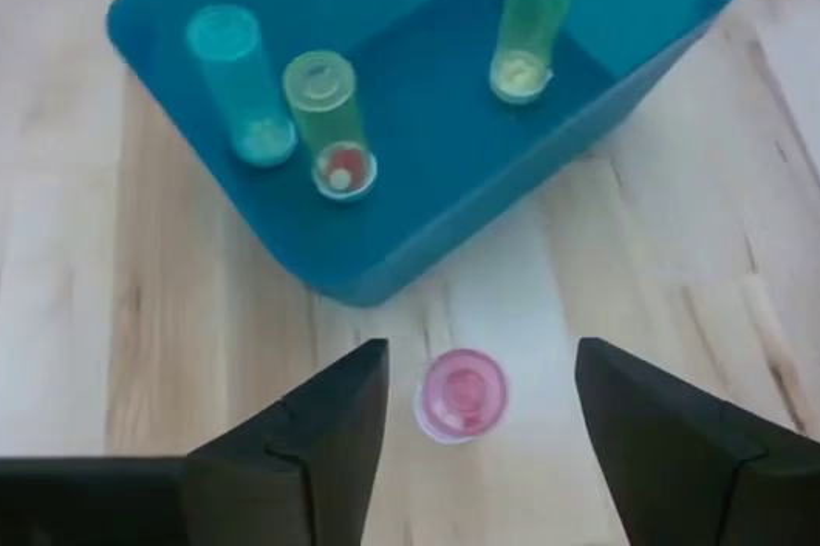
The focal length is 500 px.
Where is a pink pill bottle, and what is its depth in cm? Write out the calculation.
Location: (463, 395)
Opposite edges: (463, 348), (463, 438)
Apparent size = 438 - 348 = 90 px
Physical size ~ 2.3 cm
Depth = focal length * physical size / apparent size = 500 * 2.3 / 90 = 12.8 cm
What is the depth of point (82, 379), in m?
0.185
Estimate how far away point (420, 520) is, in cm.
17.3
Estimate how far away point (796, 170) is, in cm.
22.2
